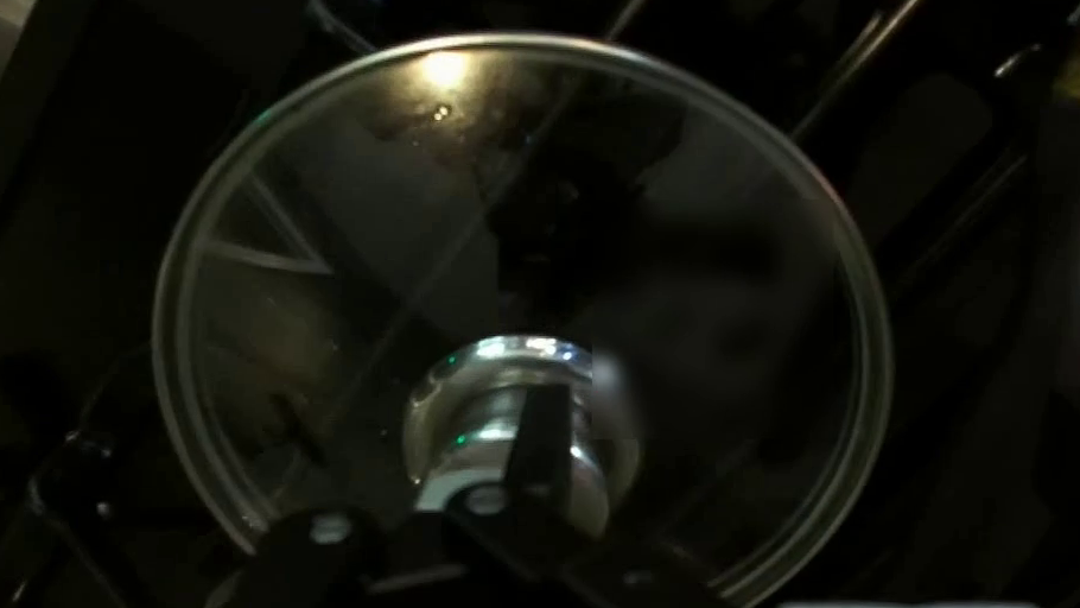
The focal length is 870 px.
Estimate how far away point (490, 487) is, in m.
0.12
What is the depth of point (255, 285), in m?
0.23
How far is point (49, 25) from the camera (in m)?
0.25
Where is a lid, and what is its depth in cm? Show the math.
Location: (507, 206)
Opposite edges: (163, 265), (889, 347)
Apparent size = √((889 − 163)² + (347 − 265)²) = 731 px
Actual size ≈ 18.3 cm
Depth = focal length × actual size / apparent size = 870 × 18.3 / 731 = 21.8 cm
